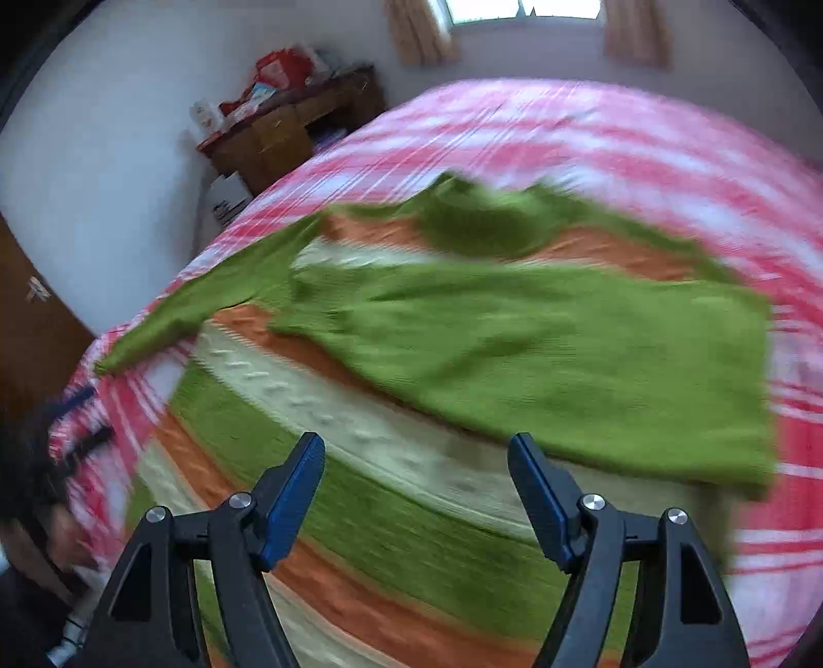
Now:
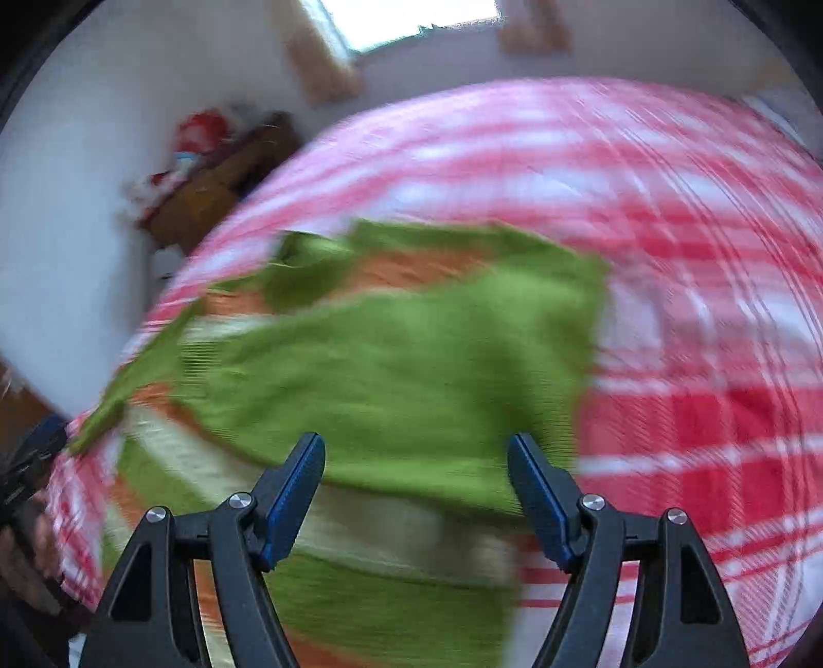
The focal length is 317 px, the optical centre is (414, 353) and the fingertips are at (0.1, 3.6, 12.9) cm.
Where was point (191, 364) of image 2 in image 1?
[310, 290]
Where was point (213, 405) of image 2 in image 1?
[360, 342]
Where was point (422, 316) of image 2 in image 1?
[645, 301]
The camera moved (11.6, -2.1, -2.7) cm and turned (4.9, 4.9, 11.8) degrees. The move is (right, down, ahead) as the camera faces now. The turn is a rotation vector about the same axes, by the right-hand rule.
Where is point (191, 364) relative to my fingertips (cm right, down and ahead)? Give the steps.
Same point in image 1: (310, 290)
Lens distortion: too large to triangulate
Depth ≈ 25.9 cm
Right of the camera ≈ -22.4 cm
Down from the camera ≈ 1.0 cm
From the fingertips = (right, down, depth) - fingertips = (-22.4, 1.0, 25.9) - (0.1, 3.6, 12.9) = (-22.5, -2.6, 13.0) cm
Would the fingertips close on that exact spot? no
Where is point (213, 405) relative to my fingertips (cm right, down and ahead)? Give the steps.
Same point in image 1: (360, 342)
Lens distortion: too large to triangulate
Depth ≈ 20.9 cm
Right of the camera ≈ -15.7 cm
Down from the camera ≈ 4.0 cm
From the fingertips = (right, down, depth) - fingertips = (-15.7, 4.0, 20.9) - (0.1, 3.6, 12.9) = (-15.8, 0.4, 8.0) cm
Would the fingertips close on that exact spot? no
